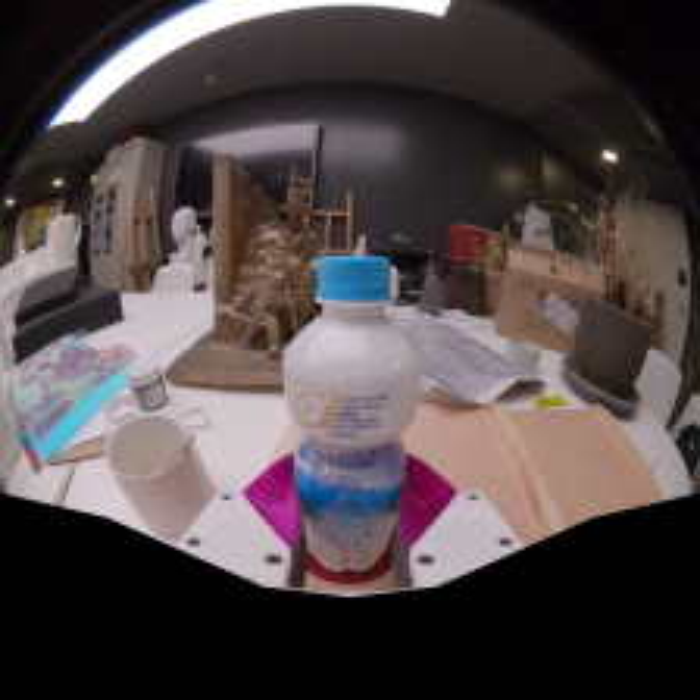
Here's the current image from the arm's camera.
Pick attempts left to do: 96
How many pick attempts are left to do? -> There are 96 pick attempts left to do.
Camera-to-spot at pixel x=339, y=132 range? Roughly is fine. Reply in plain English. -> Somewhere near 188 centimetres.
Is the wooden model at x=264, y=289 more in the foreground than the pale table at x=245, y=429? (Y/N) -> N
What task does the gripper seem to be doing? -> It seems to be grasping a plastic bottle at a cluttered table.
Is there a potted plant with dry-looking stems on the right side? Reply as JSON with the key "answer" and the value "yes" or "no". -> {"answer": "yes"}
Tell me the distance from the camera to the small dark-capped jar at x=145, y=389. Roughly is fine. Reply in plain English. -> It's roughly 29 centimetres from the lens.
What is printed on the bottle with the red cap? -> The bottle's cap is blue, not red.
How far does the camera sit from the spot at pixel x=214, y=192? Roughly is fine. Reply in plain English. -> About 39 centimetres.
